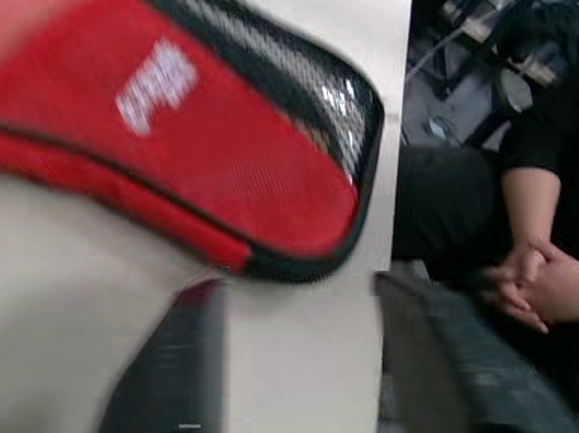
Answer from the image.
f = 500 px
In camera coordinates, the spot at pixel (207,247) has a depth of 5.8 inches.
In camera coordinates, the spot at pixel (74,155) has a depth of 5.5 inches.
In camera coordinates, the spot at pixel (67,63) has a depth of 6.1 inches.
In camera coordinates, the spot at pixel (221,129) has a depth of 6.7 inches.
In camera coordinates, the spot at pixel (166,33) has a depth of 7.0 inches.
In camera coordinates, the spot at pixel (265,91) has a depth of 7.5 inches.
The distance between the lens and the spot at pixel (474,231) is 28.6 inches.
